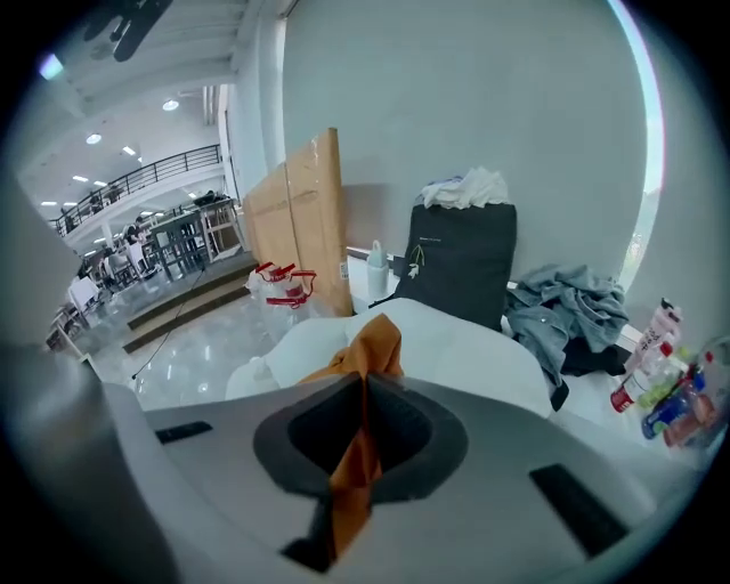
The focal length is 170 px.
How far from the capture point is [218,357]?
0.912 metres

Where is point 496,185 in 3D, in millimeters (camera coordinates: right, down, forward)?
(347, -272, 344)

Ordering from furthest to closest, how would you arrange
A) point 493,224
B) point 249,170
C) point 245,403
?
point 249,170, point 493,224, point 245,403

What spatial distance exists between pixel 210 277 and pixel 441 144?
92.19 inches

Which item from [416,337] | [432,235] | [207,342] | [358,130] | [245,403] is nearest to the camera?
[245,403]

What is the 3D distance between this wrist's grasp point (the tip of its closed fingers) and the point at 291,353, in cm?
36.5

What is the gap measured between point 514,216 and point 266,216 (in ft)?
4.678

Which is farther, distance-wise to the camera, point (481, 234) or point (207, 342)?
point (207, 342)

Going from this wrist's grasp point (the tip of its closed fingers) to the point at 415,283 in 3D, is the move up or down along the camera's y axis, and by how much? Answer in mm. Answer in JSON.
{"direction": "up", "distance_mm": 70}

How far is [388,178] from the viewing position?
616mm

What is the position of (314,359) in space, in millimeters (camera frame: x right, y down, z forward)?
(-120, 172, 392)

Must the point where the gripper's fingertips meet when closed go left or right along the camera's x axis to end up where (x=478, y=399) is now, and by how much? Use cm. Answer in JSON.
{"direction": "right", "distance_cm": 6.0}

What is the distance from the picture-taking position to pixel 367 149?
61.3 cm

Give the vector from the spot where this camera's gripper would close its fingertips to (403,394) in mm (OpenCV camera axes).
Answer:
(26, -1, -30)

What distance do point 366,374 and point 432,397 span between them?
0.137 feet

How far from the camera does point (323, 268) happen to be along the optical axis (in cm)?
73.2

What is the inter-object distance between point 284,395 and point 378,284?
23.08 inches

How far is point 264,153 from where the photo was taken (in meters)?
0.910

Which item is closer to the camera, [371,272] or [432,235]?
[432,235]

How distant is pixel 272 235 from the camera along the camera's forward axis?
3.870 ft

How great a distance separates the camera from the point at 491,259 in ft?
1.244

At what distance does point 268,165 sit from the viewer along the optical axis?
0.952 metres

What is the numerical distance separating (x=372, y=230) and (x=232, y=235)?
9.853 ft

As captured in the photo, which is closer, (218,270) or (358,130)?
(358,130)

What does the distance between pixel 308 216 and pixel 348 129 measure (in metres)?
0.456

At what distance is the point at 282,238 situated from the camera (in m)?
1.022

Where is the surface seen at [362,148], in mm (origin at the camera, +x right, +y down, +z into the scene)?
(-7, -608, 627)
